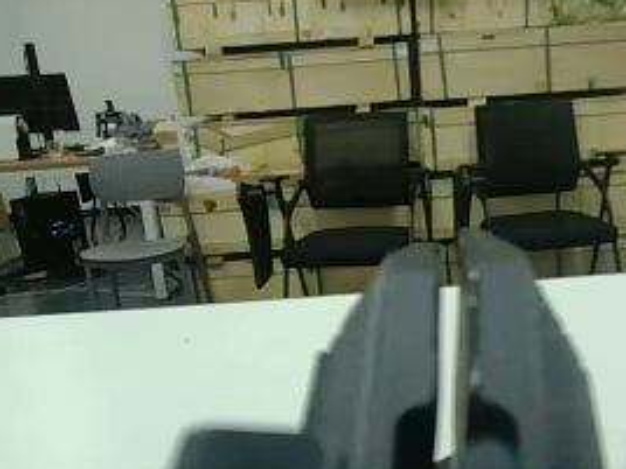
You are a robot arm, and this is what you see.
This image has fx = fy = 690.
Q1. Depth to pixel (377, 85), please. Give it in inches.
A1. 110 in

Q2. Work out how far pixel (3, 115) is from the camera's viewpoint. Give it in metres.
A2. 3.45 m

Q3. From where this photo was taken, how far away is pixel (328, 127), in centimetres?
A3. 252 cm

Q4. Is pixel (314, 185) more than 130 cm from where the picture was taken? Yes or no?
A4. yes

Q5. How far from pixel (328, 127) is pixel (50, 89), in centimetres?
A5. 162 cm

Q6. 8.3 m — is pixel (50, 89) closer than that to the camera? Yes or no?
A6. yes

